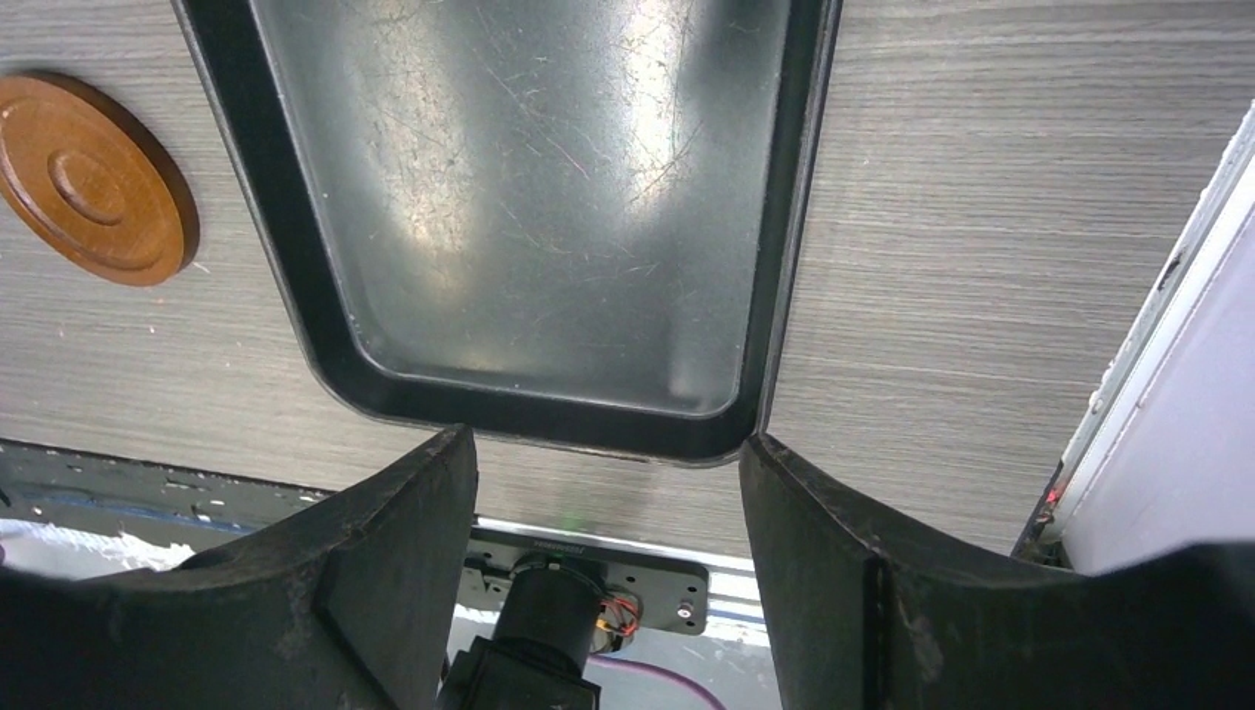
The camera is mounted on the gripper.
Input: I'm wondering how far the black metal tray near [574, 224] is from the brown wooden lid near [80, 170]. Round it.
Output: 0.26 meters.
